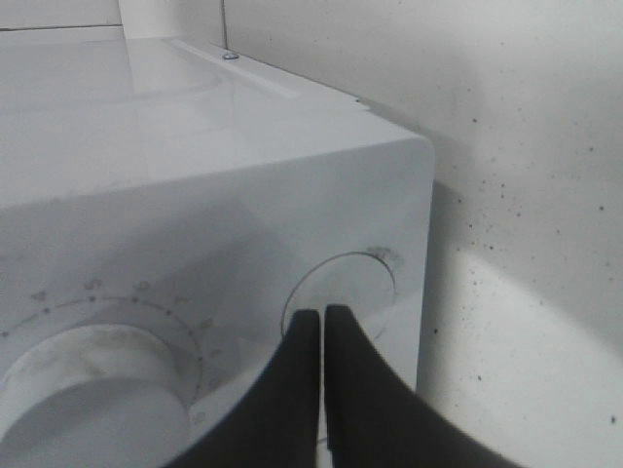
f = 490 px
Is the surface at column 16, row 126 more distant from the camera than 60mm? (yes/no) Yes
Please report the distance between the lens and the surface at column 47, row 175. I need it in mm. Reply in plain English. 100mm from the camera.
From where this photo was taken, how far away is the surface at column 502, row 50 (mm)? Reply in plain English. Depth: 132mm.
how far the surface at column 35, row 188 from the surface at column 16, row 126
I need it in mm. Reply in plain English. Straight line: 43mm.
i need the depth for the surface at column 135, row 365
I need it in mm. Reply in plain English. It's roughly 97mm from the lens.
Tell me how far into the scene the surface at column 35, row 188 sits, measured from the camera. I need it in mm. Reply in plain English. 94mm.
